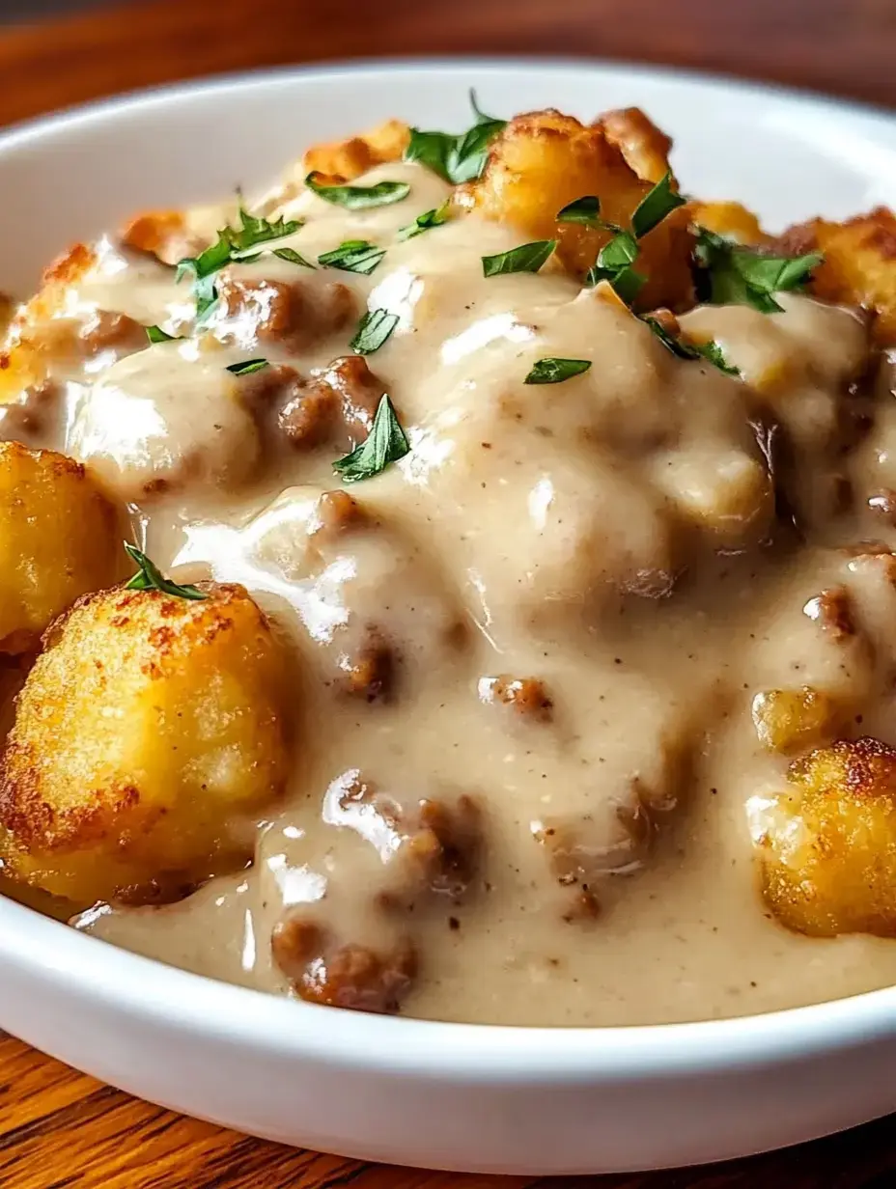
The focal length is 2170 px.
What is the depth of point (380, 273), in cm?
34.7
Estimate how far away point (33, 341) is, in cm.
35.1
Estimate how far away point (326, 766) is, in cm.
30.0
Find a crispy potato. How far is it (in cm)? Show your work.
Position in the image: (570, 175)
Endpoints: (491, 144), (691, 282)
Apparent size = √((691 - 491)² + (282 - 144)²) = 243 px
Actual size ≈ 4.0 cm
Depth = focal length · actual size / apparent size = 2170 · 4.0 / 243 = 35.7 cm
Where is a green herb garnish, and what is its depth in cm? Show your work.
Position in the image: (748, 272)
Endpoints: (697, 262), (807, 281)
Apparent size = √((807 - 697)² + (281 - 262)²) = 112 px
Actual size ≈ 1.9 cm
Depth = focal length · actual size / apparent size = 2170 · 1.9 / 112 = 36.8 cm
